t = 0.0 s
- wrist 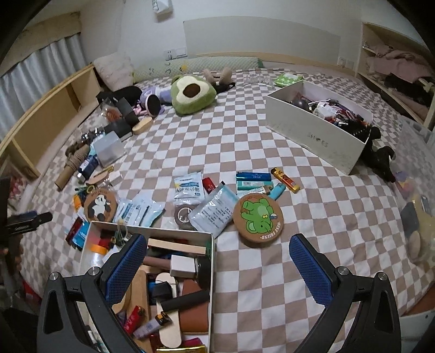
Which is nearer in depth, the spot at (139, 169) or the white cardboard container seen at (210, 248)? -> the white cardboard container seen at (210, 248)
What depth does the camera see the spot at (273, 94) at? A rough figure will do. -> approximately 44 cm
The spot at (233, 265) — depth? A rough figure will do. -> approximately 27 cm
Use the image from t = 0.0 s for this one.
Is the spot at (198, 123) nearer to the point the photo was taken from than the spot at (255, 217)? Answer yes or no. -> no
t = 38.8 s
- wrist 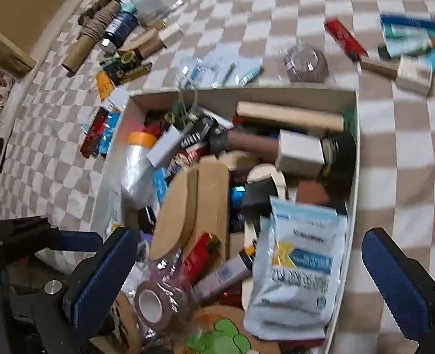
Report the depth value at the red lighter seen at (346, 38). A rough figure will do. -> approximately 26 cm
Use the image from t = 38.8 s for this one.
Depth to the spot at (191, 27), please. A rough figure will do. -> approximately 42 cm
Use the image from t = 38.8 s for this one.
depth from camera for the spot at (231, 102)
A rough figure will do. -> approximately 27 cm
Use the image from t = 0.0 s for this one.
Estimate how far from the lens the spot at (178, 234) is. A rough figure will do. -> approximately 27 cm
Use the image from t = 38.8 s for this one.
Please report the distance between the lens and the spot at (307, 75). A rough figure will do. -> approximately 25 cm
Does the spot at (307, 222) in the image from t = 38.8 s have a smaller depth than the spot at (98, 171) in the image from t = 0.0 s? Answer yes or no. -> yes
